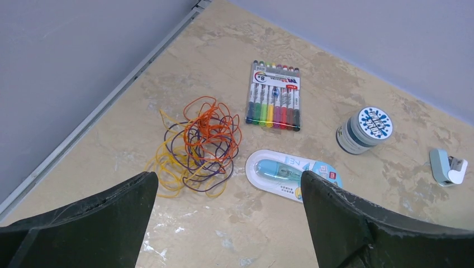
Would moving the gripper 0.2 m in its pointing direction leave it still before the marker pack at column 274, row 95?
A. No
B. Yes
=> B
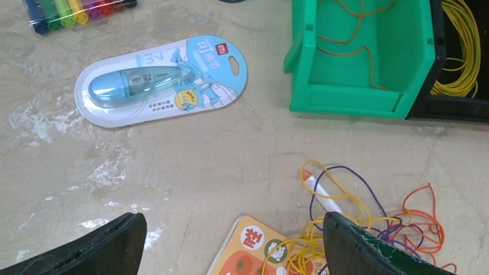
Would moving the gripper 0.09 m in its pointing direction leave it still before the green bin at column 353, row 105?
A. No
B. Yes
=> B
